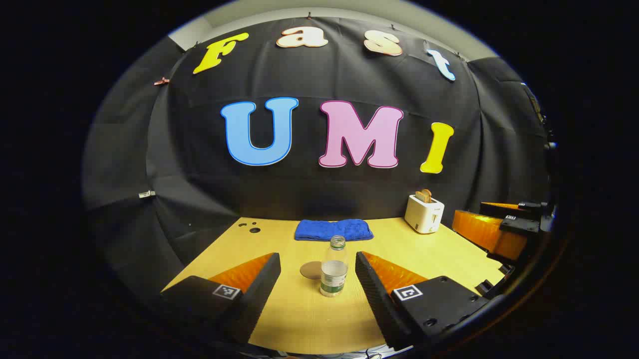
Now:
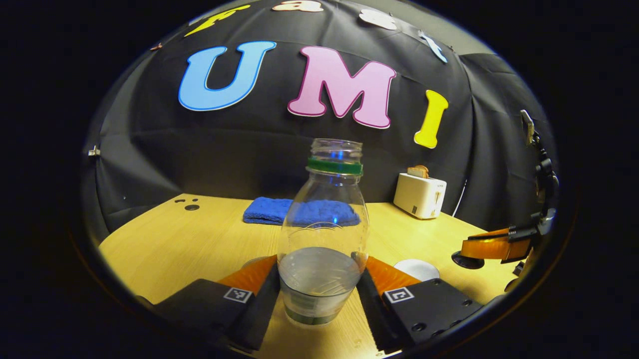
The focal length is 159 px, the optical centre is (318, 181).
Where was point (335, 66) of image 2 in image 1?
[350, 120]
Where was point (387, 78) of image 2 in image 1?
[395, 122]
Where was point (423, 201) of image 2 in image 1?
[422, 221]
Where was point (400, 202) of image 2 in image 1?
[408, 218]
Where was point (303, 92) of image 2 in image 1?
[328, 148]
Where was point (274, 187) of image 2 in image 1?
[314, 213]
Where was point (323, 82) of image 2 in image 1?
[343, 137]
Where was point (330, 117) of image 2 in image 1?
[350, 165]
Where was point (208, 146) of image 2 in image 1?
[263, 188]
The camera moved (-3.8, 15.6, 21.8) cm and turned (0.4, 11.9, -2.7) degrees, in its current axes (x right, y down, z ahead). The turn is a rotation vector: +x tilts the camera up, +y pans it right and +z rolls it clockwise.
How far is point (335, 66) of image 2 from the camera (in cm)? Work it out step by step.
Match in image 1: (350, 120)
Lens distortion: too large to triangulate
Estimated depth ≈ 39.4 cm
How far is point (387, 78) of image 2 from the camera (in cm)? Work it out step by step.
Match in image 1: (395, 122)
Lens distortion: too large to triangulate
Estimated depth ≈ 43.8 cm
